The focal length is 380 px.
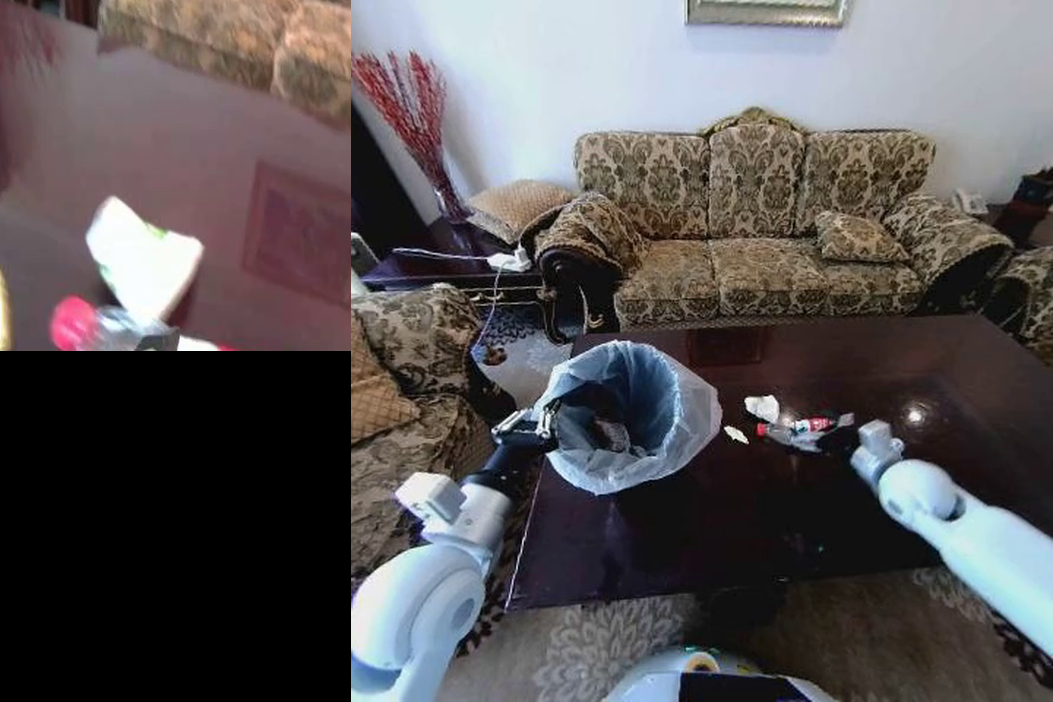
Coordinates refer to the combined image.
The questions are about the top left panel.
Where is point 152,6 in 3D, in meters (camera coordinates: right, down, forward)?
(-0.056, -0.352, 1.121)

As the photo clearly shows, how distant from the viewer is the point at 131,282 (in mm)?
332

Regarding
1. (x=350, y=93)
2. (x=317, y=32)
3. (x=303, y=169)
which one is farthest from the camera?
(x=317, y=32)

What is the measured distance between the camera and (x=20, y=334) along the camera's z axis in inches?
12.77

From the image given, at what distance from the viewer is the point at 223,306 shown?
0.35 metres

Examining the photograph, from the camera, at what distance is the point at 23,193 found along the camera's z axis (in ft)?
1.46

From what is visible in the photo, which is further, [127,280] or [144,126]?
[144,126]

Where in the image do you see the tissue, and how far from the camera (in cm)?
[144,261], 34.7 cm

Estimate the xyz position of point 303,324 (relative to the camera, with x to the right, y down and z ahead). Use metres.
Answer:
(0.122, 0.106, 0.342)

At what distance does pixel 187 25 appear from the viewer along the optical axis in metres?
1.08

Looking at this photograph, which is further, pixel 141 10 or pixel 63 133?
pixel 141 10

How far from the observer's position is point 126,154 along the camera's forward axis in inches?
20.25

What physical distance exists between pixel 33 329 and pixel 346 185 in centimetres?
40.7

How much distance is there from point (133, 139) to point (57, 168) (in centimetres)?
10.5

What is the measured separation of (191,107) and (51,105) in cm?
19.9

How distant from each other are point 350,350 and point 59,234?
29.6cm

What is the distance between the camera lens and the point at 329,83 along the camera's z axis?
3.111 ft

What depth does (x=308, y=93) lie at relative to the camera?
978mm
